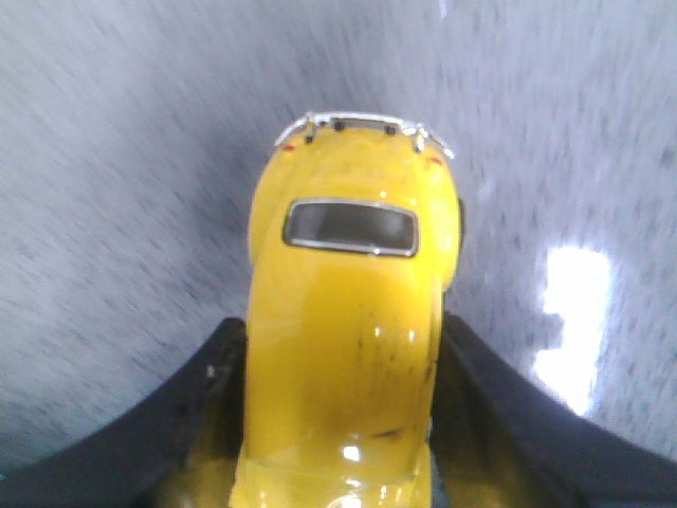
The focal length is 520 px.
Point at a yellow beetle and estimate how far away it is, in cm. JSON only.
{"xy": [355, 219], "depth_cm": 9.9}
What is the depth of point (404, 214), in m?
0.100
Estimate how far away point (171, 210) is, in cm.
19.1
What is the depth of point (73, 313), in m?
0.198
